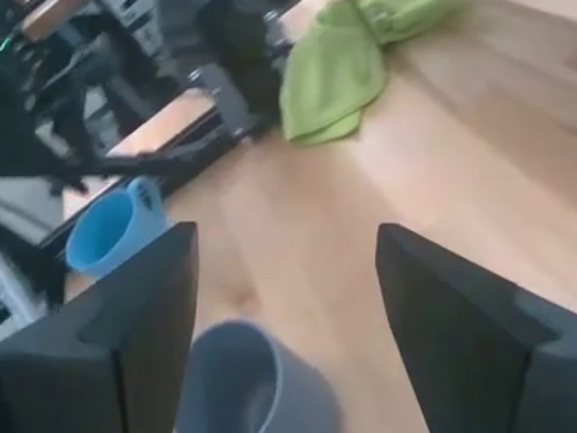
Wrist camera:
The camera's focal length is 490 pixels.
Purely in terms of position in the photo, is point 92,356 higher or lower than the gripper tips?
Lower.
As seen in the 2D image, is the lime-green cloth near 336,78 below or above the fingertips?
Above.
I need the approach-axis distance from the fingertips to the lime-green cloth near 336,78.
426 mm.
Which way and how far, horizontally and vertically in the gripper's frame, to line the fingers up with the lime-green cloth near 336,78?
Right 78 mm and down 45 mm.
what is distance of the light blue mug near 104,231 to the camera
490 mm.
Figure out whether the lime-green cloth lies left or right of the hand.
Right.
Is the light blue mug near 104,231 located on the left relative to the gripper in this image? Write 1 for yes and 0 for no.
1
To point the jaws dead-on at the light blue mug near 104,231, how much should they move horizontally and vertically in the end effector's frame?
Left 159 mm and down 181 mm.
